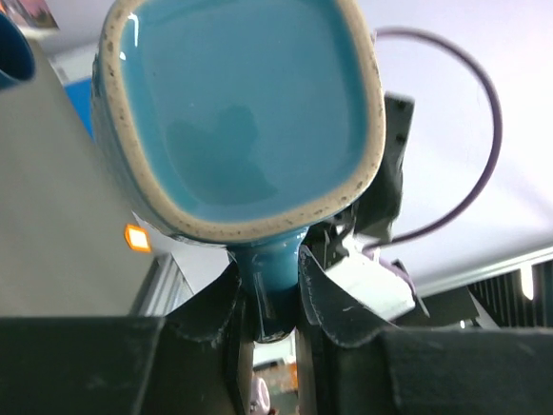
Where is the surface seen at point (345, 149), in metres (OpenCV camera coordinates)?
(0.016, -0.013, 0.085)

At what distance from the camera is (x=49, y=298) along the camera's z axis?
17.98 inches

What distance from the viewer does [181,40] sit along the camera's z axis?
0.078m

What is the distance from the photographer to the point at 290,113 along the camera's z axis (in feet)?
0.270

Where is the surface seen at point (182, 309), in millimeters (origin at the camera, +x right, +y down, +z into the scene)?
(-21, 23, 83)

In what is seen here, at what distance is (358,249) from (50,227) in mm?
410

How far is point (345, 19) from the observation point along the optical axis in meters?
0.080

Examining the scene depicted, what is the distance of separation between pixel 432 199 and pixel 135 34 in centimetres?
84.0

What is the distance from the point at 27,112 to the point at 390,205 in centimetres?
55.1

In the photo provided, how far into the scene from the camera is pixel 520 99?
0.759 m

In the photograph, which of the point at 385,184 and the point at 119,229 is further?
the point at 119,229

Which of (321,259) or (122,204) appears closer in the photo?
(321,259)

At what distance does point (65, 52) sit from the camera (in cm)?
64.2

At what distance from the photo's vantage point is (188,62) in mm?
78

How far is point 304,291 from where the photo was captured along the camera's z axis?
0.095 m

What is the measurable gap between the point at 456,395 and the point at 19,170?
0.568 meters

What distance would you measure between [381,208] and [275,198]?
127 millimetres

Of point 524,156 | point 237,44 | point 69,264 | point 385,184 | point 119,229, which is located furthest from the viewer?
point 524,156

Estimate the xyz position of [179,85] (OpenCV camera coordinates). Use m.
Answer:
(-0.021, -0.026, 0.078)

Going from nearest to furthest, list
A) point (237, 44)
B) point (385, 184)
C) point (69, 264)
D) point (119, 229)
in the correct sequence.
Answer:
point (237, 44) < point (385, 184) < point (69, 264) < point (119, 229)

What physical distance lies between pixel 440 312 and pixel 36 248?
0.847 meters

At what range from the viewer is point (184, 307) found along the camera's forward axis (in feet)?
0.277
